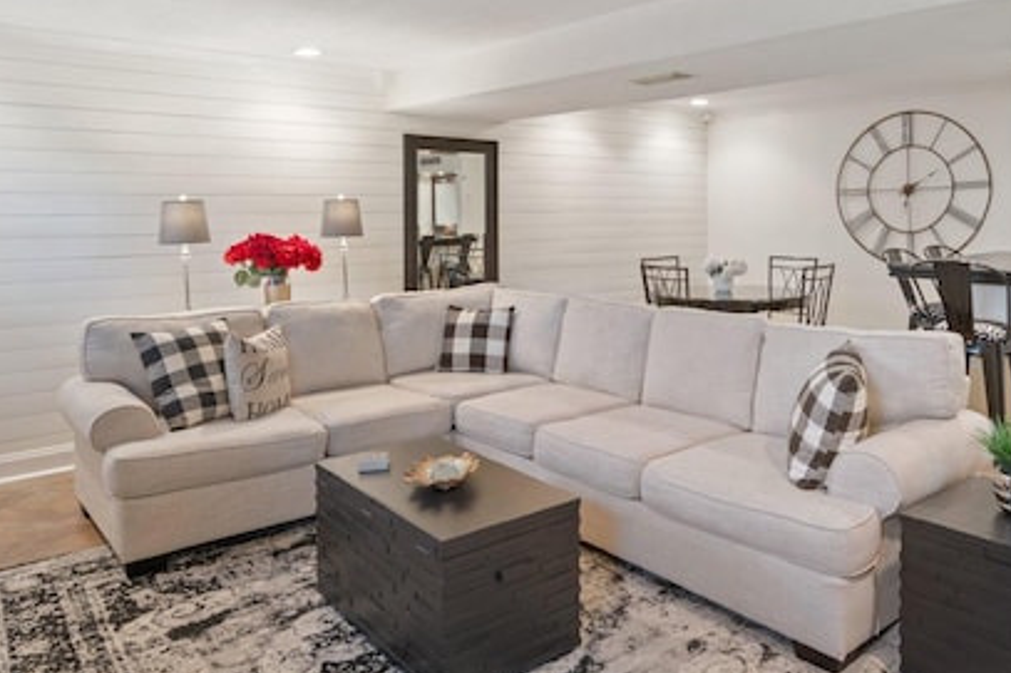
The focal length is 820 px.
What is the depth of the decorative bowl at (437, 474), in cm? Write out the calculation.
Opposite edges: (404, 477), (479, 467)
Actual size: about 25.9 cm
Size in pixels = sqrt((479 - 404)^2 + (477 - 467)^2) = 76 px
Depth = focal length * actual size / size in pixels = 820 * 25.9 / 76 = 279.4 cm
